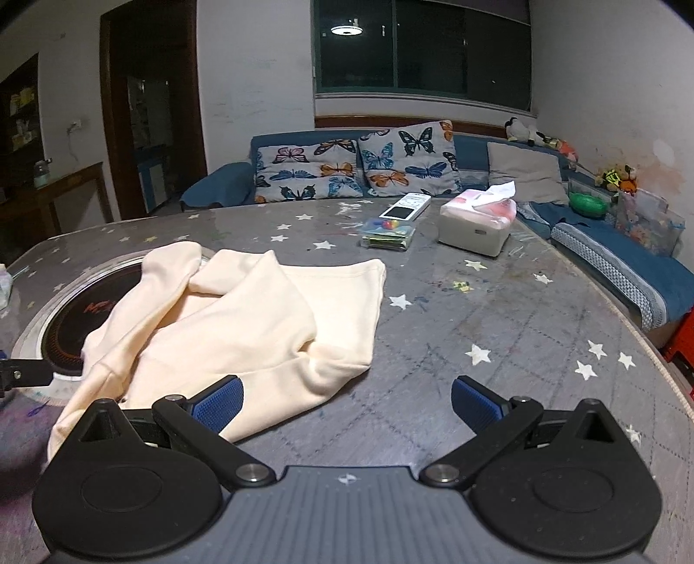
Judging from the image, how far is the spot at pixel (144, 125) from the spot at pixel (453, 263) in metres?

4.23

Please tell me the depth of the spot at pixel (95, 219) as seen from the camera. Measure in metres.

2.06

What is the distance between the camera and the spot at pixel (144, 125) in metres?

2.95

